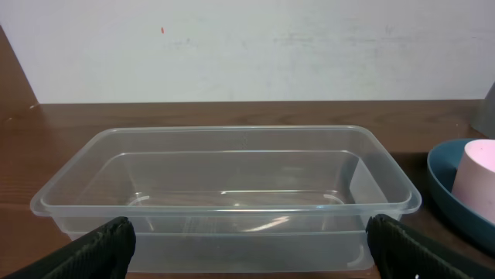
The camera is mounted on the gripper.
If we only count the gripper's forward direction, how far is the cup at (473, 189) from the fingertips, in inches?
5.5 inches
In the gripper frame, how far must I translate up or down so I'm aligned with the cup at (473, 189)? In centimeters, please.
Down by 8.7 centimeters
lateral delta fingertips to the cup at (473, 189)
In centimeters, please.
Right by 23.2 centimeters
